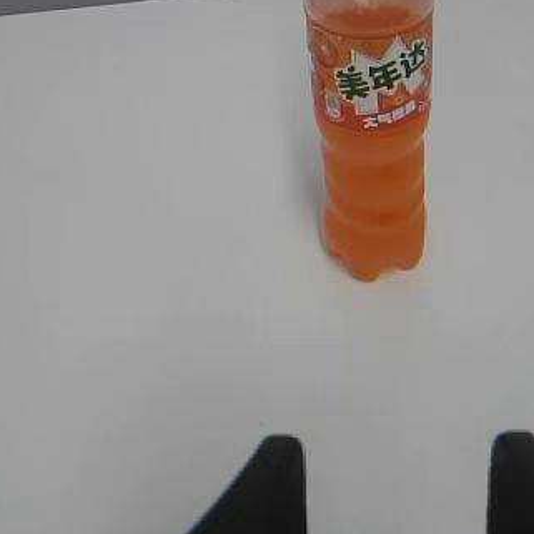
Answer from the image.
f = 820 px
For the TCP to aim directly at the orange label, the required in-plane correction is 0.9 centimetres to the left and 1.7 centimetres up.
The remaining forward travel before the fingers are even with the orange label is 28.0 centimetres.
